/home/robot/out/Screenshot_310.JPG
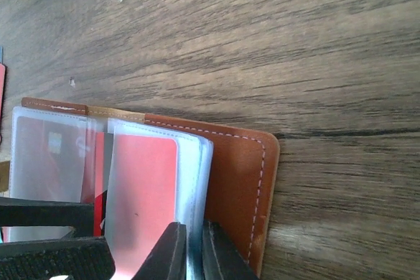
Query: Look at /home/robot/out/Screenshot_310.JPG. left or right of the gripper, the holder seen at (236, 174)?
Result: right
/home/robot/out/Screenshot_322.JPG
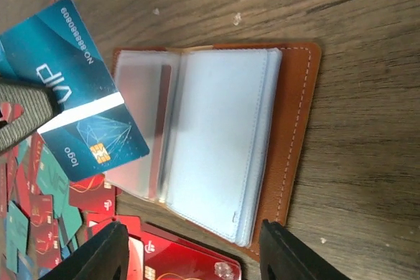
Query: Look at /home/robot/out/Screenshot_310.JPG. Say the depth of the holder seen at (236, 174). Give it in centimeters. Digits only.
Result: 9.0
